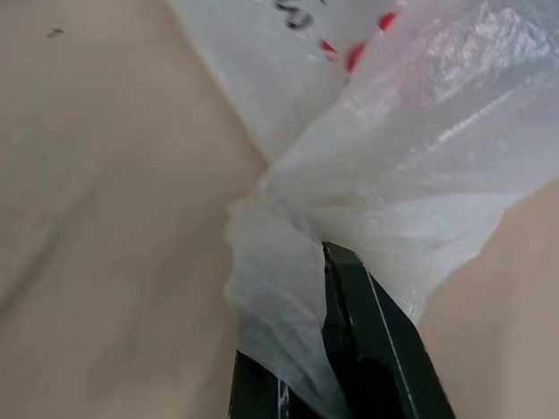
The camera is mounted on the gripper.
**Can you tell me whether the surface at (393, 271) or the surface at (333, 335) is closer to the camera?
A: the surface at (333, 335) B: the surface at (393, 271)**
A

**Is the surface at (383, 205) nearer than 16 centimetres to the camera or not?
A: No B: Yes**
B

**Give the 3D distance separating the surface at (383, 205) and the surface at (348, 234). I need it in cm.**
1.3 centimetres

**Is the camera closer to the surface at (438, 393) than to the surface at (411, 245)?
A: Yes B: No**
A

**What's the camera's distance to the surface at (423, 245)?
A: 9.9 centimetres B: 21.2 centimetres C: 97.5 centimetres D: 45.5 centimetres**
A

